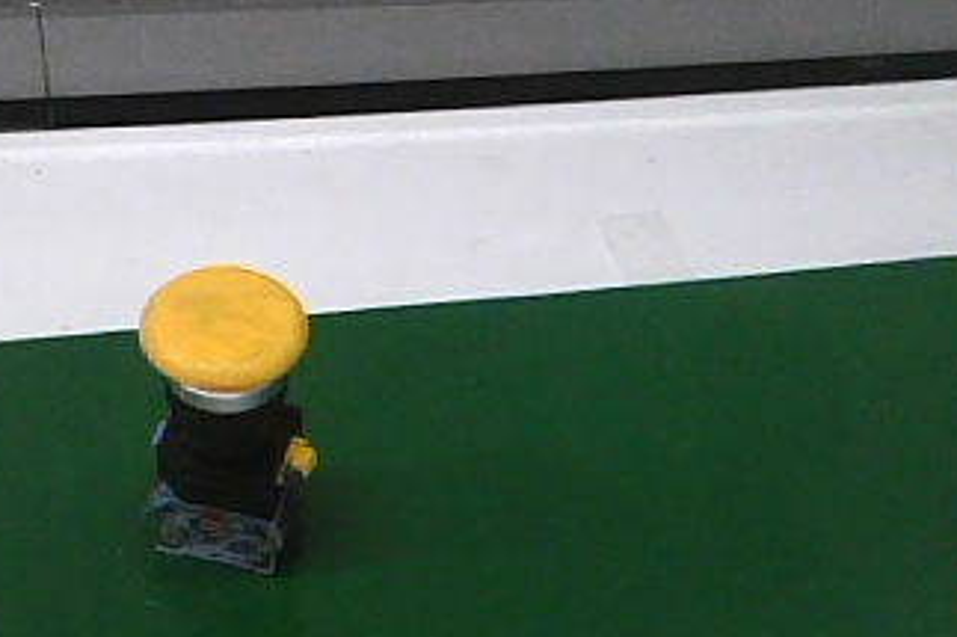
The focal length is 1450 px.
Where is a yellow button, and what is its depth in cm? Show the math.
Position in the image: (220, 330)
Edge pixels: (140, 330), (306, 330)
Apparent size = 306 - 140 = 166 px
Actual size ≈ 3.6 cm
Depth = focal length * actual size / apparent size = 1450 * 3.6 / 166 = 31.4 cm
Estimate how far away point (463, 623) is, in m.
0.366
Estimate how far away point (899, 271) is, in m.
0.461
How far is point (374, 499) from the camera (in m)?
0.390
